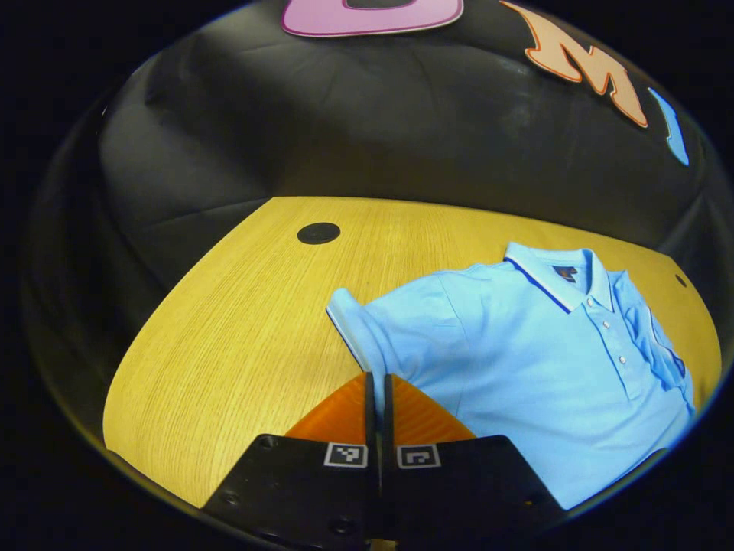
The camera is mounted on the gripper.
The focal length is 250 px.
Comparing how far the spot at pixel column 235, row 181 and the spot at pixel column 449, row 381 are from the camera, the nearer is the spot at pixel column 449, row 381.
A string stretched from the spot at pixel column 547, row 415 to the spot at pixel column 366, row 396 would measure thirteen centimetres.
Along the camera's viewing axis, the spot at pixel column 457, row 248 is twenty-seven centimetres out.
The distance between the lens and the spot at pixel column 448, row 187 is thirty-four centimetres.
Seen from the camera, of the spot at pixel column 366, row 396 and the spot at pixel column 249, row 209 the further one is the spot at pixel column 249, row 209.
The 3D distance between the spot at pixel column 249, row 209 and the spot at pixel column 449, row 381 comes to forty-two centimetres.
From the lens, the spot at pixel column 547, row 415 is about ten centimetres away.
